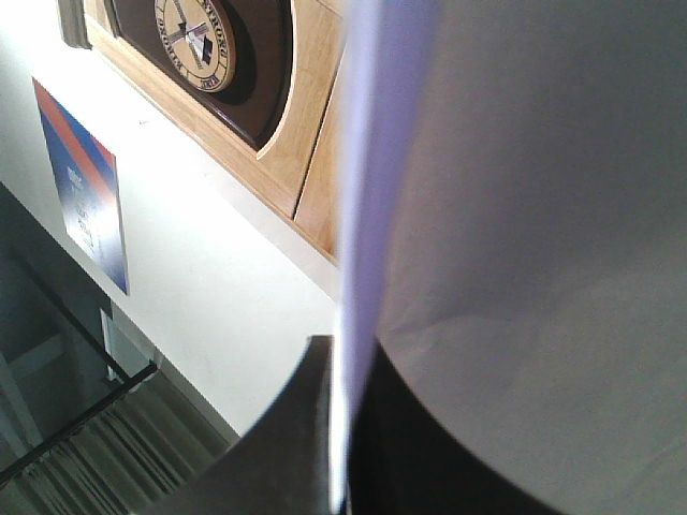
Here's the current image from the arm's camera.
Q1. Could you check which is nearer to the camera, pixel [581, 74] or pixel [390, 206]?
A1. Pixel [581, 74] sits closer.

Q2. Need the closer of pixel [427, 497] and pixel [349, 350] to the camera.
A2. Pixel [427, 497] is nearer.

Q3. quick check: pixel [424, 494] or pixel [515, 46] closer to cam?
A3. It looks like pixel [424, 494] is nearer.

